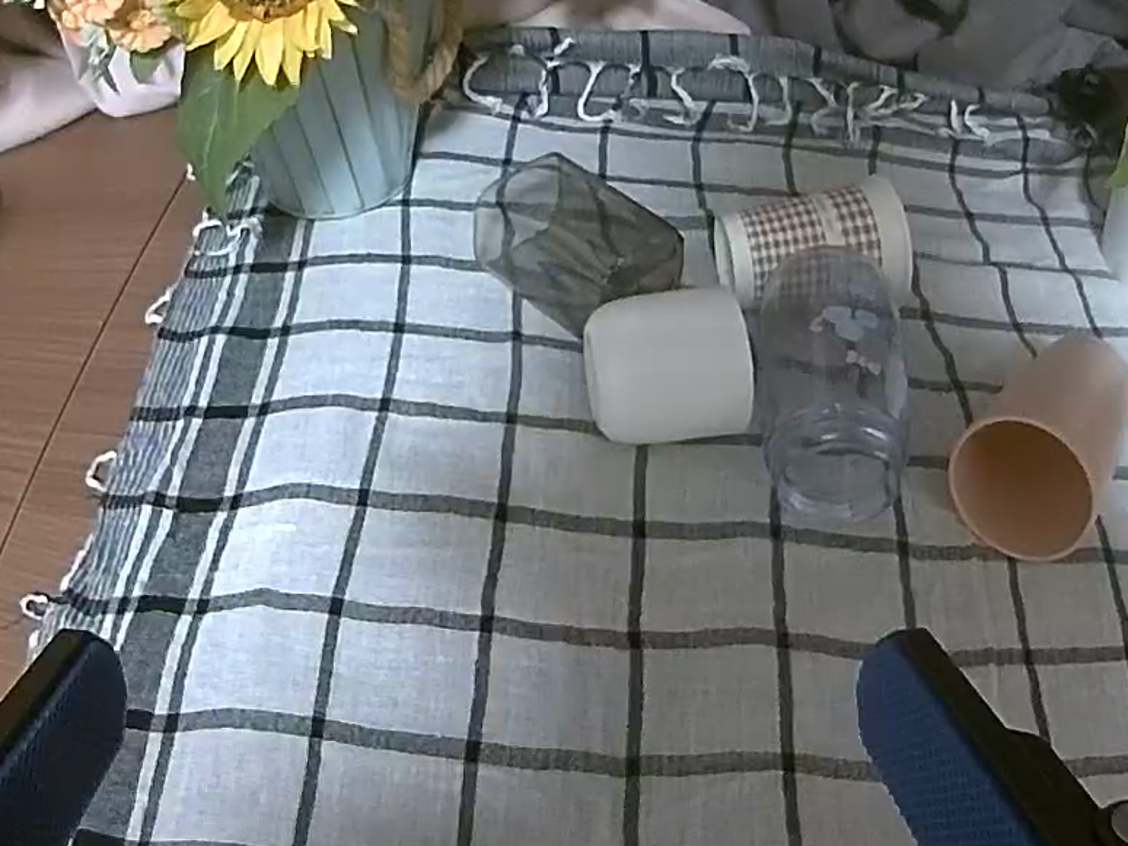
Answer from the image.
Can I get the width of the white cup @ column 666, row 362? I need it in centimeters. 7.0 cm
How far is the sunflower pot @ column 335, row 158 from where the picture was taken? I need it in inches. 19.2 in
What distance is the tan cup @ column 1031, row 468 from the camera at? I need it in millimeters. 369 mm
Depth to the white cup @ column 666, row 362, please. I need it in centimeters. 36.9 cm
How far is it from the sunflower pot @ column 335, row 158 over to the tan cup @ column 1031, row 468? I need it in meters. 0.400 m
